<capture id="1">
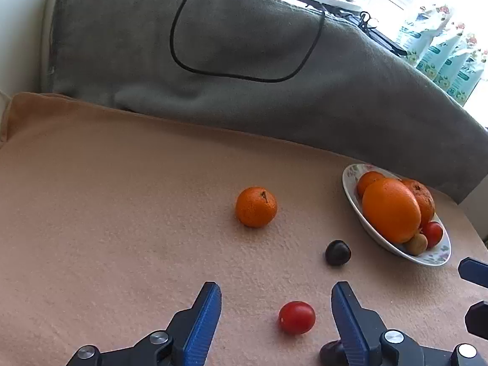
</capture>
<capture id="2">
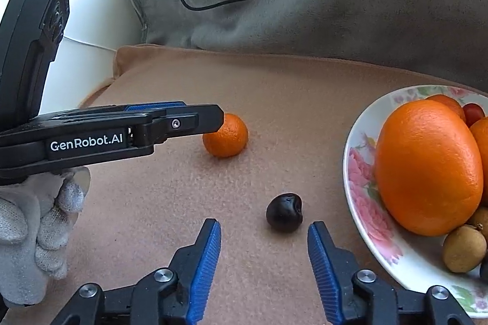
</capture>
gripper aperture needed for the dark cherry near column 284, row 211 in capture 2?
2.3 cm
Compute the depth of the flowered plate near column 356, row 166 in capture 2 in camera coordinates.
14.7 cm
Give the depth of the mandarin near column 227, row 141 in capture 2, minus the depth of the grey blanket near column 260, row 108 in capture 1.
-8.9 cm
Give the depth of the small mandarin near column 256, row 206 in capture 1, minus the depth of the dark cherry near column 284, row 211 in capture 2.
6.7 cm
